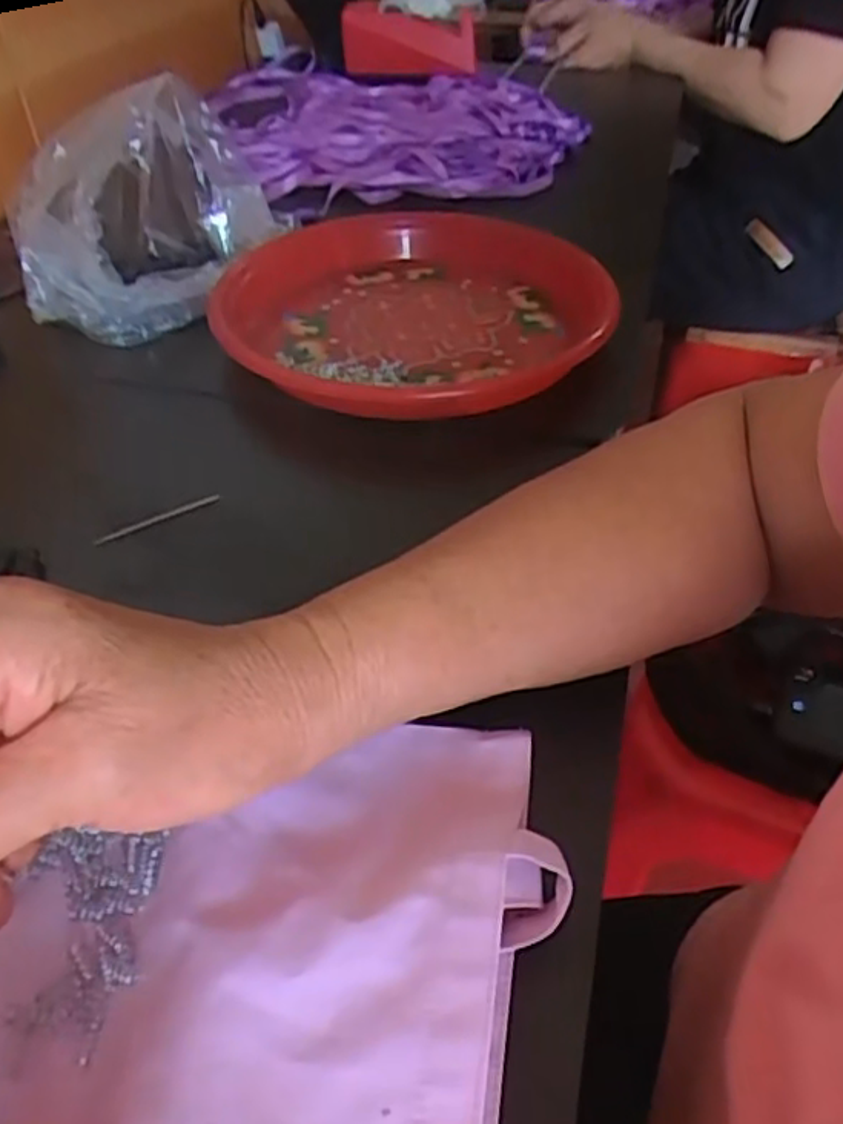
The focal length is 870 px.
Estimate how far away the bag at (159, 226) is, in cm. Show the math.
Endpoints: (26, 302), (246, 166)
Actual size ≈ 15.4 cm
Apparent size = sqrt((246 - 26)^2 + (302 - 166)^2) = 259 px
Depth = focal length * actual size / apparent size = 870 * 15.4 / 259 = 51.7 cm
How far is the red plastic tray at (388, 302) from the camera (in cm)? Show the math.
Endpoints: (206, 315), (620, 315)
Actual size ≈ 25.3 cm
Apparent size = 620 - 206 = 414 px
Depth = focal length * actual size / apparent size = 870 * 25.3 / 414 = 53.2 cm
